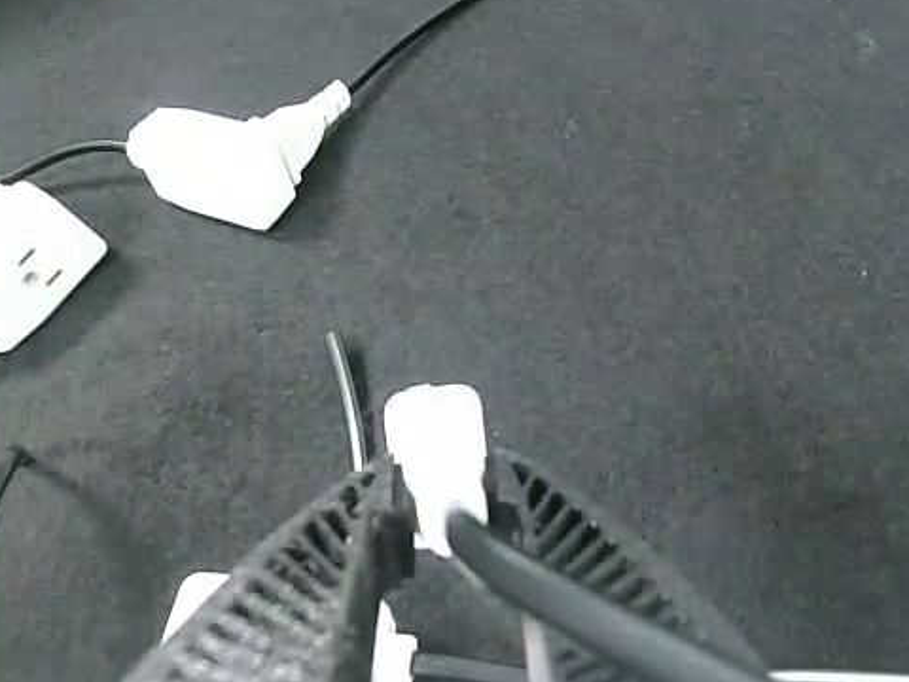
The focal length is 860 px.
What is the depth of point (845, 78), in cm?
26.7
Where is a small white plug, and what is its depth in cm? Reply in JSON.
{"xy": [231, 171], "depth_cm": 26.8}
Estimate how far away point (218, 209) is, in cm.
28.2
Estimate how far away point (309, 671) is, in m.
0.087
